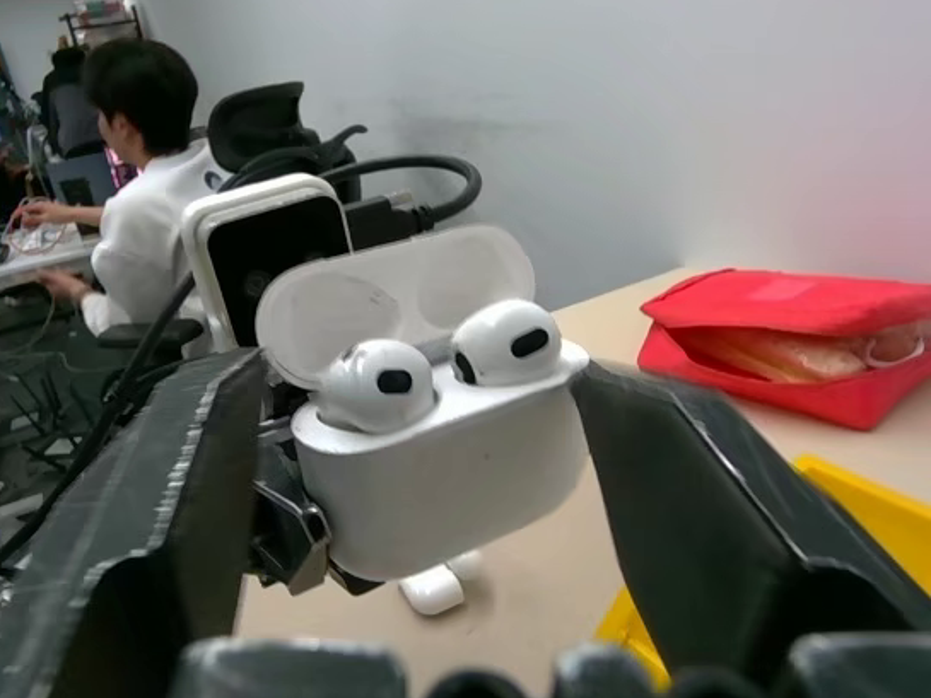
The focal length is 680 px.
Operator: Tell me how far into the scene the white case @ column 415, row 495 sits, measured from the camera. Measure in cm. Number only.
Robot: 11.6
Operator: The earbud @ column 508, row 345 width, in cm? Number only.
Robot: 1.9
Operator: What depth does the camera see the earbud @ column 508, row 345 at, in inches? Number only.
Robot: 4.5
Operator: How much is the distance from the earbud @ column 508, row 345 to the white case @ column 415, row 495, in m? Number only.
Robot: 0.030
